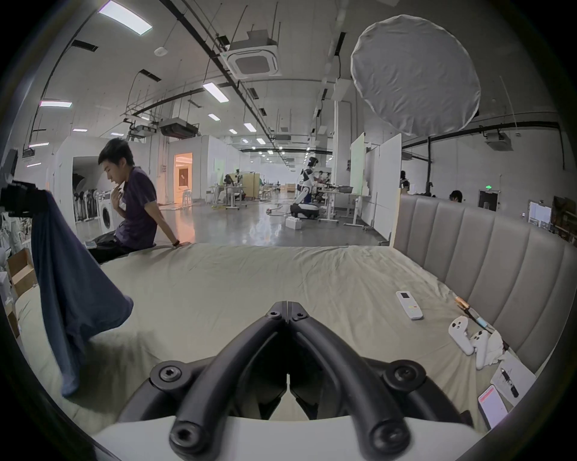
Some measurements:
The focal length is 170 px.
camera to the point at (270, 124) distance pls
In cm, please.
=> 601.4 centimetres or so.
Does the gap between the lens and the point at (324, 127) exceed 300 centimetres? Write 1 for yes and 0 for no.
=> 1
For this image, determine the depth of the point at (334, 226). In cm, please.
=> Close to 360.0 centimetres.
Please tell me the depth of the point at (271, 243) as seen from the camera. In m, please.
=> About 2.553 metres.
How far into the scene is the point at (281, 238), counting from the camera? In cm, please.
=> The camera is 278.0 centimetres from the point at (281, 238).
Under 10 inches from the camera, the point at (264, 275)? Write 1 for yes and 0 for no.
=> 0
